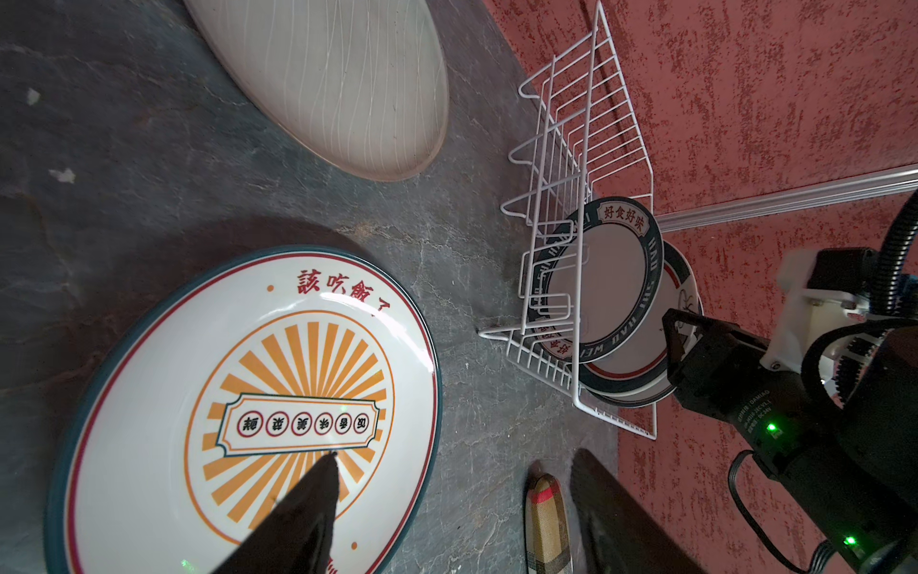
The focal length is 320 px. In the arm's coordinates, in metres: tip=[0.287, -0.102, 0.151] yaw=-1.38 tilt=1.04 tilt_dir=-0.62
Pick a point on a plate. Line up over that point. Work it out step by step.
Plate: at (278, 365)
Spot straight below the gripper: (269, 410)
Error right in the image ≈ 0.003 m
Error up in the image ≈ 0.023 m
Image right, in the arm's axes = (cos(yaw), sin(yaw)) = (cos(-1.38), sin(-1.38)) = (0.190, -0.982)
Image up, in the arm's axes = (-sin(yaw), cos(yaw)) = (0.982, 0.190)
Move = error right × image right + error up × image up = 0.003 × (0.190, -0.982) + 0.023 × (0.982, 0.190) = (0.023, 0.001) m
Goal = tip + move = (0.287, -0.102) + (0.023, 0.001) = (0.310, -0.101) m
Length of the move = √(0.023² + 0.001²) = 0.023 m
Lined up to begin with (within 0.02 m)? 0.023 ≥ 0.02, so no
